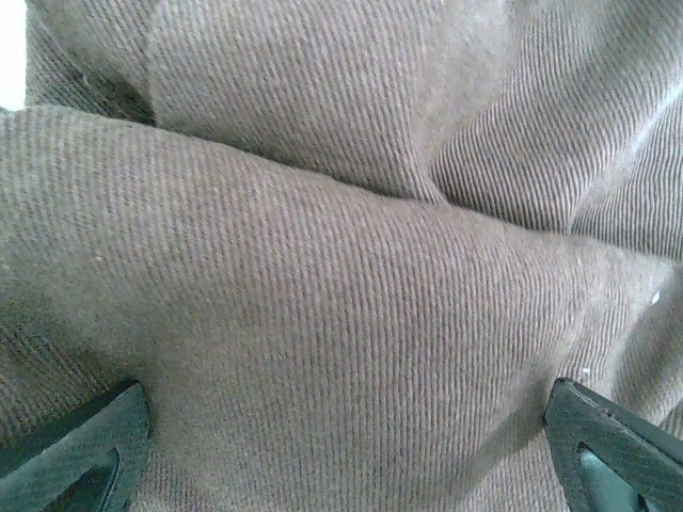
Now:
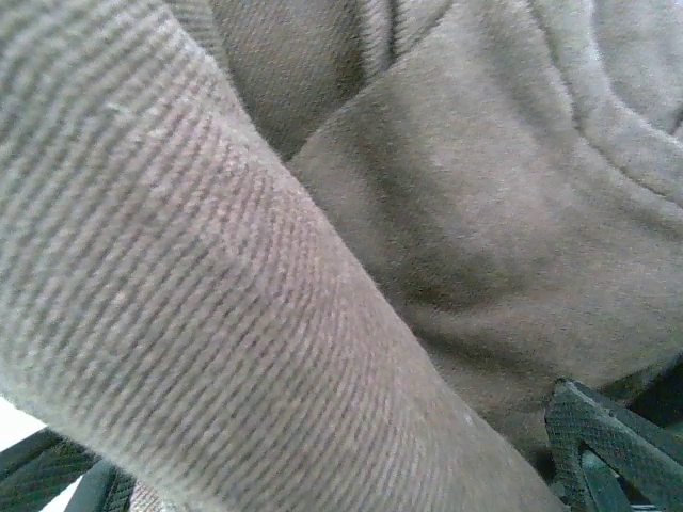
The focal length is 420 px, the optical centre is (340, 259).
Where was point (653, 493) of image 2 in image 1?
on the gripper
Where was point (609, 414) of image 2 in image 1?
on the gripper
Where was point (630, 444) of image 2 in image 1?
on the gripper
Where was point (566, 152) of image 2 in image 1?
out of view
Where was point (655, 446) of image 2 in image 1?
on the gripper
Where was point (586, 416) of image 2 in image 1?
on the gripper
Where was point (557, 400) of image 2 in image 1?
on the gripper
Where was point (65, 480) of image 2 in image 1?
on the gripper
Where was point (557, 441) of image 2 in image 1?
on the gripper
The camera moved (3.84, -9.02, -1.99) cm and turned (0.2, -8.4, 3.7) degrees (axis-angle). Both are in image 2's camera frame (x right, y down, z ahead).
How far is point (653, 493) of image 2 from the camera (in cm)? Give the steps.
In image 1: it moves with the camera, so can't triangulate
Depth ≈ 6.3 cm
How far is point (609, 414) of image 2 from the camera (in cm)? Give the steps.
In image 1: it moves with the camera, so can't triangulate
Depth ≈ 7.4 cm
